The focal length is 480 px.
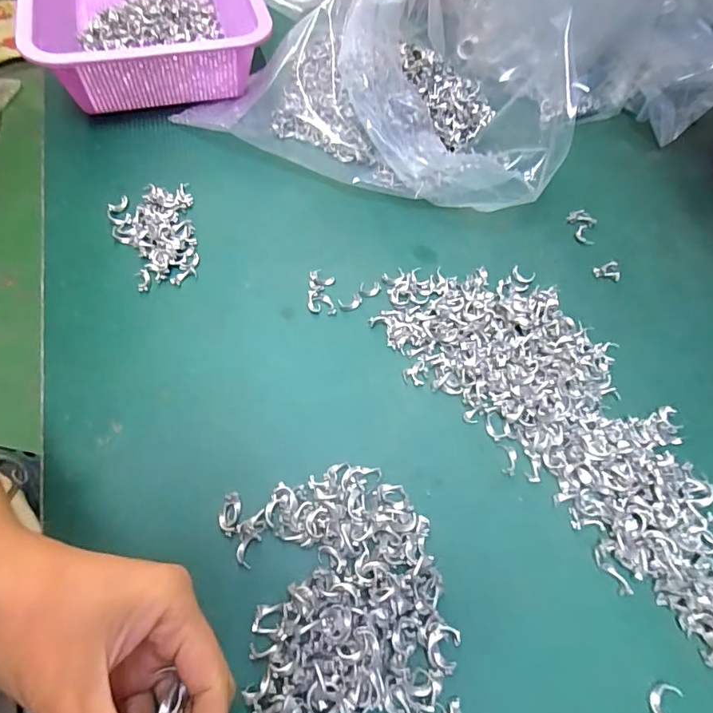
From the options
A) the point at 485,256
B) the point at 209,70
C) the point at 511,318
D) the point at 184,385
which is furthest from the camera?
the point at 209,70

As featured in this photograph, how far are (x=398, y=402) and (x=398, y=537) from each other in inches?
3.55

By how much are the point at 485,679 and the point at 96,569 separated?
21.7 cm

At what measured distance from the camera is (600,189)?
0.468 m

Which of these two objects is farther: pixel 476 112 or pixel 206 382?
pixel 476 112

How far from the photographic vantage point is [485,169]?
439 millimetres

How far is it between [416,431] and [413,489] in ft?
0.131

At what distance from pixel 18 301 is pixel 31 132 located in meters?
0.666

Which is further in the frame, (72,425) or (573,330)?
(573,330)

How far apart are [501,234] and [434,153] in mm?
97

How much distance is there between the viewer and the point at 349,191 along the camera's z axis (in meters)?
0.421

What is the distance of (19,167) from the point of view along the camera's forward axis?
4.220ft

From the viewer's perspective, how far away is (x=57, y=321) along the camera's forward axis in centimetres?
33.9

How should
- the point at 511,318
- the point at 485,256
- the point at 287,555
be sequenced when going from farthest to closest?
the point at 485,256, the point at 511,318, the point at 287,555

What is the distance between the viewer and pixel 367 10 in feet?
1.170

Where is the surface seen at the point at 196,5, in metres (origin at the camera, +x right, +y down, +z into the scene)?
(-0.193, -0.423, 0.523)

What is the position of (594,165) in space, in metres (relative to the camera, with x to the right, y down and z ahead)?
(0.237, -0.193, 0.483)

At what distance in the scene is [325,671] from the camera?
0.274 m

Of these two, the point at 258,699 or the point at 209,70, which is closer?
the point at 258,699

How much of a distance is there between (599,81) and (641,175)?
0.117 meters

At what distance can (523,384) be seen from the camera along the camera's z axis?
356 millimetres

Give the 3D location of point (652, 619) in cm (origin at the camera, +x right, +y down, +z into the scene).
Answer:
(17.1, 15.1, 31.3)

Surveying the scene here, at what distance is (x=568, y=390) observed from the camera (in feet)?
1.173
